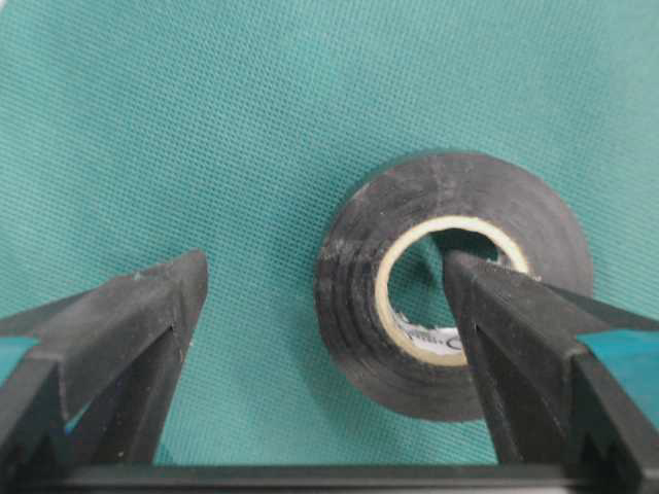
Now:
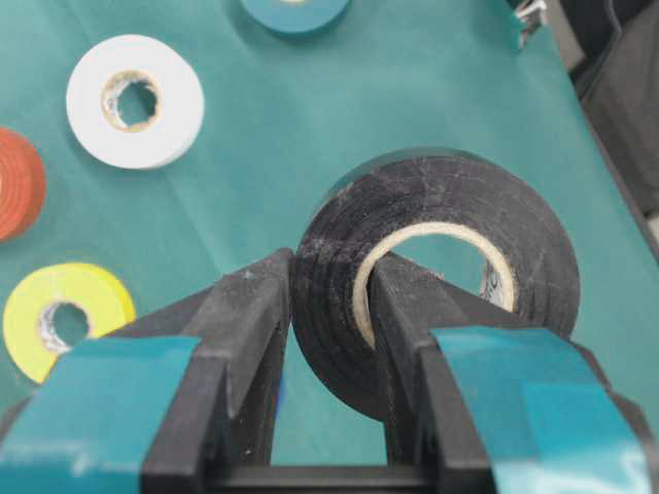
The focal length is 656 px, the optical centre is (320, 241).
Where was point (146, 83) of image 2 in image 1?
out of view
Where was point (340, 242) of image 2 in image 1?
moved
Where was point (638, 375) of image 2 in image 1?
out of view
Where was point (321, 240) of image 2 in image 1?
moved
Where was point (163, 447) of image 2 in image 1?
on the gripper
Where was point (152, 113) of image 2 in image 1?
out of view
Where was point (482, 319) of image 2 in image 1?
on the gripper
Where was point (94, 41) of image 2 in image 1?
out of view
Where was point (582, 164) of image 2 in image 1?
out of view
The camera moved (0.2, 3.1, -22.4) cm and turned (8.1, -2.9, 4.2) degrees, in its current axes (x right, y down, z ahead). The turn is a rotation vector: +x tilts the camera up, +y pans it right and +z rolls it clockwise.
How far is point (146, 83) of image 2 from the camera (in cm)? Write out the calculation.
Same point in image 1: out of view, so can't triangulate
Depth ≈ 39.5 cm
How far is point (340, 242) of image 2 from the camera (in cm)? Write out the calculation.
Same point in image 1: it moved, so can't triangulate
Depth ≈ 14.3 cm
